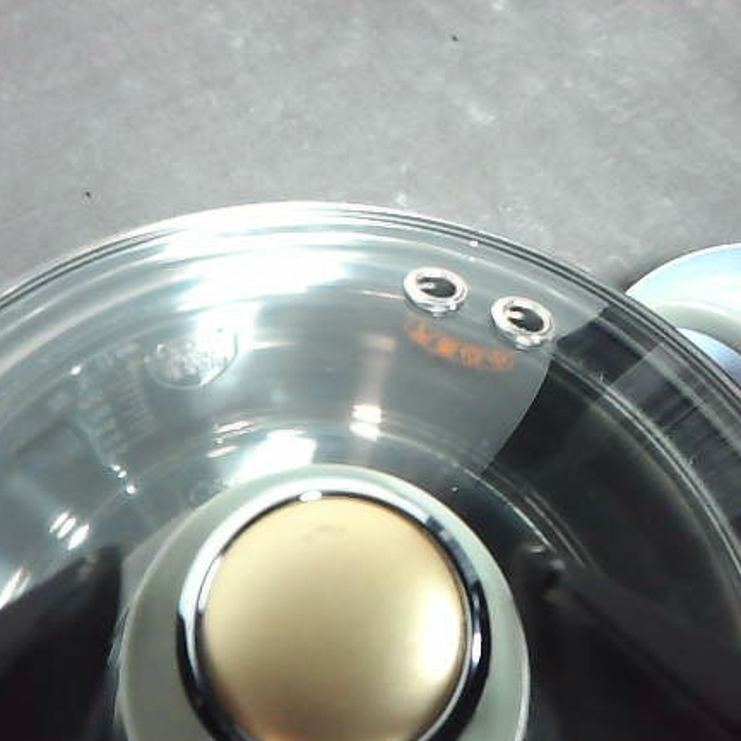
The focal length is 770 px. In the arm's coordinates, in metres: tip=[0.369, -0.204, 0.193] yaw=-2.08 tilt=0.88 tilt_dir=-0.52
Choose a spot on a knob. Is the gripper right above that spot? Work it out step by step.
Knob: at (334, 642)
Spot straight below the gripper: (320, 567)
Gap right in the image ≈ 0.002 m
Gap up in the image ≈ -0.015 m
Image right, in the arm's axes = (cos(yaw), sin(yaw)) = (cos(-2.08), sin(-2.08)) = (-0.487, -0.873)
Image up, in the arm's axes = (-sin(yaw), cos(yaw)) = (0.873, -0.487)
Move = gap right · image right + gap up · image up = 0.002 · (-0.487, -0.873) + (-0.015) · (0.873, -0.487) = (-0.014, 0.006) m
New position = tip + move = (0.369, -0.204) + (-0.014, 0.006) = (0.355, -0.198) m
Distance to move = √((-0.014)² + 0.006²) = 0.015 m
Lined up (within 0.02 m)? 0.015 < 0.02, so yes
